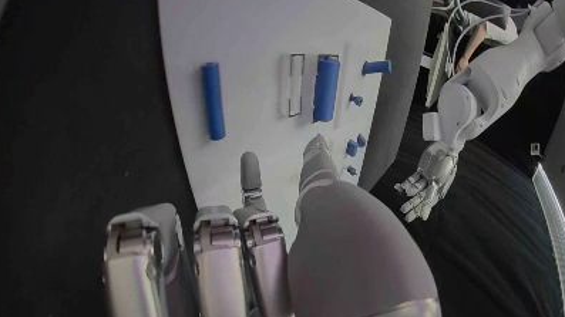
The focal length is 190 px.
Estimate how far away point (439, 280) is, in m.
0.780
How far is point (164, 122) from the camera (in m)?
0.121
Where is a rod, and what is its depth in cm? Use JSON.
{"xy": [212, 98], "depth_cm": 12.8}
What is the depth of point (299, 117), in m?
0.229
